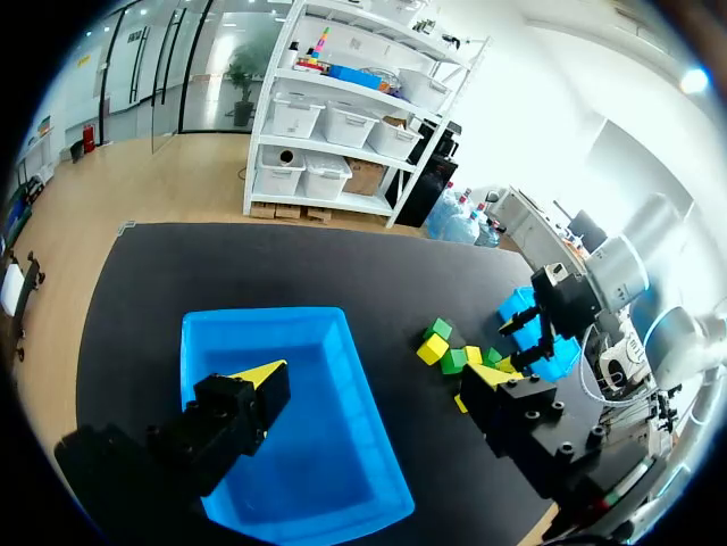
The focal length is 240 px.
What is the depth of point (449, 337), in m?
0.39
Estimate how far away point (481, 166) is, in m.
2.42
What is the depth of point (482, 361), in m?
0.35
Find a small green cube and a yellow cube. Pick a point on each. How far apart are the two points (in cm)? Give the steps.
Small green cube: at (493, 357), depth ~ 35.3 cm
Yellow cube: at (435, 346), depth ~ 32.3 cm
Gap in the image plane ~ 12.0 cm
Depth gap = 35.3 - 32.3 = 3.0 cm
Straight-line distance = sqrt(gap in the image plane**2 + depth gap**2) = sqrt(12.0**2 + 3.0**2) = 12.4 cm
